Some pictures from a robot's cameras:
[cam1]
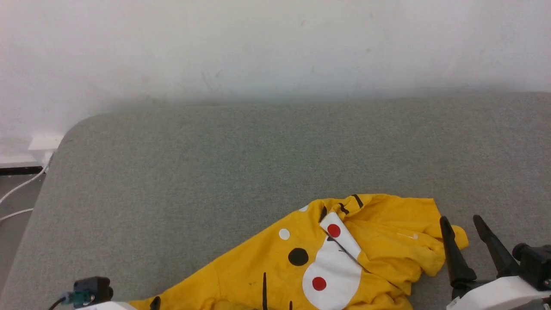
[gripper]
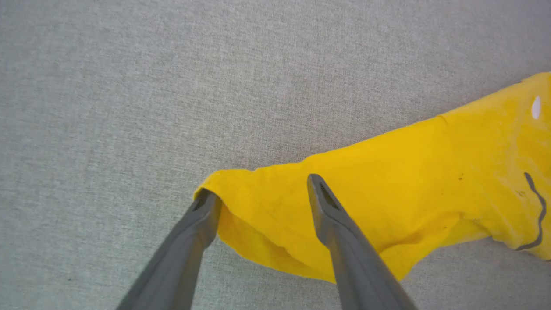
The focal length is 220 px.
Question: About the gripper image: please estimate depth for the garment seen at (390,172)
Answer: 12.2 centimetres

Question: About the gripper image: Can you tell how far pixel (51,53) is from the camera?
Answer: 12.2 centimetres

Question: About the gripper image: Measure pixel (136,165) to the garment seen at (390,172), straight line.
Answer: 14.1 centimetres

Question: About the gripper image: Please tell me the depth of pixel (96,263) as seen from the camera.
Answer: 11.1 centimetres

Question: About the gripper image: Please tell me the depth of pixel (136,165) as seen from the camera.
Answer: 11.8 centimetres

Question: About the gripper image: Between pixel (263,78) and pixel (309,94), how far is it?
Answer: 3.1 centimetres

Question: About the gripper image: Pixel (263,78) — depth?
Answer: 13.6 centimetres

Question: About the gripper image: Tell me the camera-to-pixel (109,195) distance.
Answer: 11.5 centimetres

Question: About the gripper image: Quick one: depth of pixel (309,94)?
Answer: 13.8 centimetres

